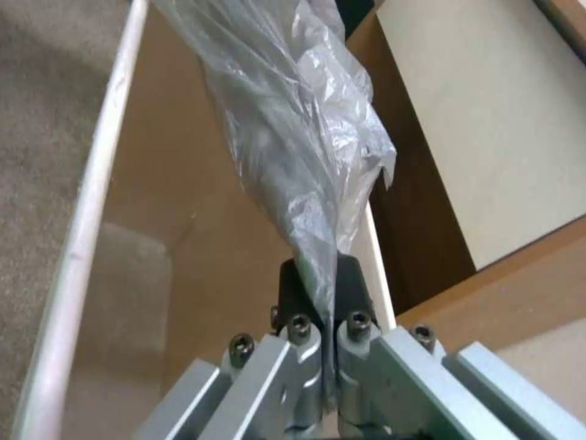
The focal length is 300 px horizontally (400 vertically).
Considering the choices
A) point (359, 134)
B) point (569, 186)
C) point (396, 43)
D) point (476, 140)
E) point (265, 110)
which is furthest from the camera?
point (396, 43)

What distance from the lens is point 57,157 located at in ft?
1.156

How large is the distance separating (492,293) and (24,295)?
48.5 centimetres

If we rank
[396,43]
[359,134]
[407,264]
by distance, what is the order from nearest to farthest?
[359,134] < [396,43] < [407,264]

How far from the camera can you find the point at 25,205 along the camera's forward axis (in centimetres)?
31.3

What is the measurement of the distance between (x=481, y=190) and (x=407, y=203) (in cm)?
36.6

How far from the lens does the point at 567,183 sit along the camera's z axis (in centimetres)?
27.0

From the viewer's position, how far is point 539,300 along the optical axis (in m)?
0.380

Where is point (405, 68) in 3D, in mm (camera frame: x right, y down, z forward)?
(165, -171, 436)

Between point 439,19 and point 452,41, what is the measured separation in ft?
0.128

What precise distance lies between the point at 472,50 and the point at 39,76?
0.543 metres

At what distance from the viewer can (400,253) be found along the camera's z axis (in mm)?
702

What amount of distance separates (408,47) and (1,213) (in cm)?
52.3

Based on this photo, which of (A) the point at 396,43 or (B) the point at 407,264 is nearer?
(A) the point at 396,43

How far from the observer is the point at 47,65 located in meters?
0.382

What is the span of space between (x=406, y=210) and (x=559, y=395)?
1.170 ft

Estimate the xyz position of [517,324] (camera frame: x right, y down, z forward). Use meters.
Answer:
(0.351, 0.121, 0.459)

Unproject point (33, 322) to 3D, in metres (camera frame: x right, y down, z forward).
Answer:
(-0.251, 0.073, 0.283)

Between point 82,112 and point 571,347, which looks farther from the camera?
point 571,347

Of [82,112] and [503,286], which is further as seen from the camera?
[82,112]

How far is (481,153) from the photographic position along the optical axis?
333 millimetres

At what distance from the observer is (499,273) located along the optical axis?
30.2 cm

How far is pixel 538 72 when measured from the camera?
0.999 ft
